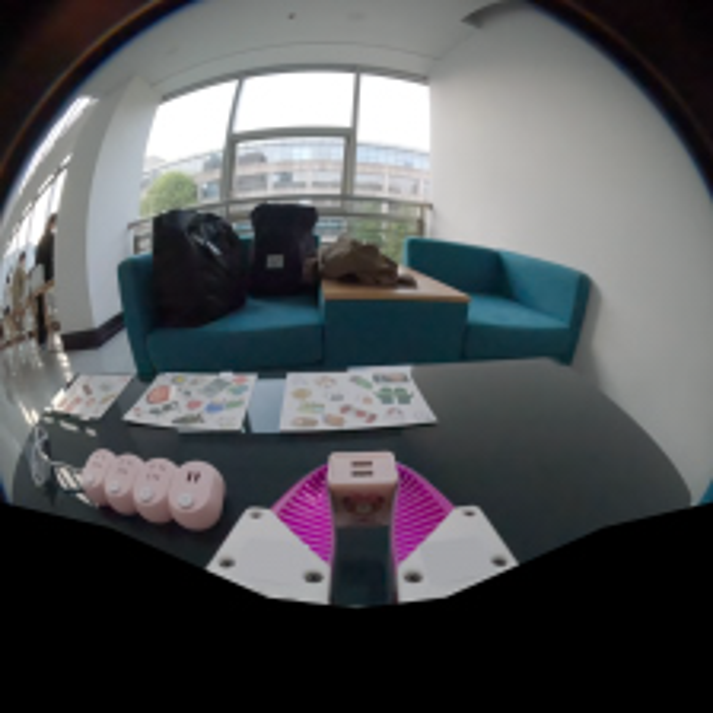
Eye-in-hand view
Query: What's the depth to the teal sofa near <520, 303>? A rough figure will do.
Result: Maybe 1.30 metres.
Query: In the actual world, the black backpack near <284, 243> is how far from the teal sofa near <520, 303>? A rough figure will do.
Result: I'd say 1.22 metres.
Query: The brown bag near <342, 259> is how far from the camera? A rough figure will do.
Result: 0.84 metres.
